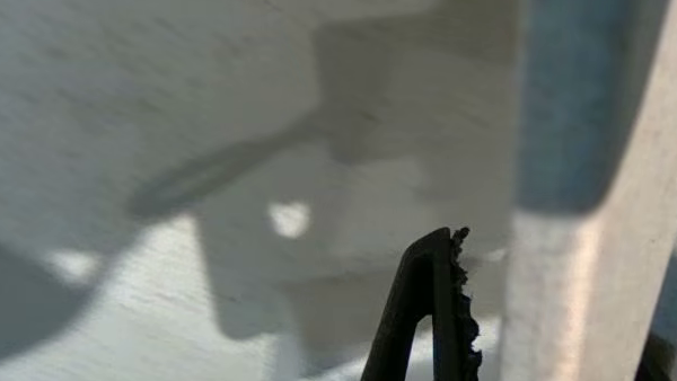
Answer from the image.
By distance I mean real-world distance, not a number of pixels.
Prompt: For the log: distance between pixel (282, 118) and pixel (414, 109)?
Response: 2.0 in.

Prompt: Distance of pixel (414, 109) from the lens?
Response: 11.1 in.

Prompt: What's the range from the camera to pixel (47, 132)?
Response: 9.6 in.

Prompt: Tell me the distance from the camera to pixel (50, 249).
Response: 10.7 in.

